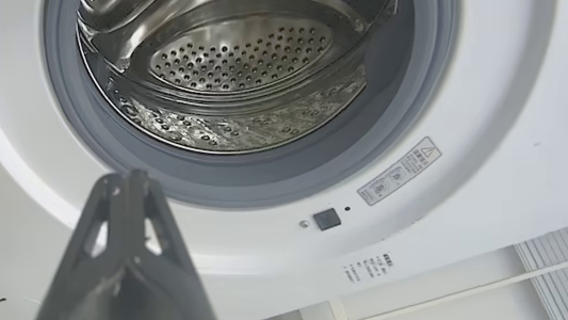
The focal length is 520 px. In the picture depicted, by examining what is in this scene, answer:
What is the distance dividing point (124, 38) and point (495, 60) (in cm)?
55.1

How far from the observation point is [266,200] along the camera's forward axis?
55.2cm

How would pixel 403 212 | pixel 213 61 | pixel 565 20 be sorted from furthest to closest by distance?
1. pixel 213 61
2. pixel 403 212
3. pixel 565 20

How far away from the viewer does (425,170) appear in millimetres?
551

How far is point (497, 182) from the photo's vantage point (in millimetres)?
544

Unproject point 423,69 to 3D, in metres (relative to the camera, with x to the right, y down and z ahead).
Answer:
(0.114, -0.077, 0.491)

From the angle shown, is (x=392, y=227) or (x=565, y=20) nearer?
(x=565, y=20)

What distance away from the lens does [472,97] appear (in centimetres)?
50.9

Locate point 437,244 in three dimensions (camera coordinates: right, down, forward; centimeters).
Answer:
(14.7, 8.5, 58.2)

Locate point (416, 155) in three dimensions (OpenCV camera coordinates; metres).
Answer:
(0.118, -0.005, 0.542)

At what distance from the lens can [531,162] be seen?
535mm

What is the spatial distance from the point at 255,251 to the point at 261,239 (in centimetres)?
1.7

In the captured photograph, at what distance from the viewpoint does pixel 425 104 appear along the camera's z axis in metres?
0.513

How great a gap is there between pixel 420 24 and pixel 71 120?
315mm

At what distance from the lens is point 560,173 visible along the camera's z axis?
1.790 feet

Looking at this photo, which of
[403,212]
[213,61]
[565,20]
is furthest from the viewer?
[213,61]

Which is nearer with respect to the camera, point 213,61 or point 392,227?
point 392,227

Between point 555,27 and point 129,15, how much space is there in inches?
22.49

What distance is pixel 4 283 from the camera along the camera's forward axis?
56.5cm

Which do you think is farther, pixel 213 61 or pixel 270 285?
pixel 213 61

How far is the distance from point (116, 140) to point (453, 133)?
31.1 centimetres

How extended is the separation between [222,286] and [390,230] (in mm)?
184

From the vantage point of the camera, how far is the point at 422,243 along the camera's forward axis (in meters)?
0.578
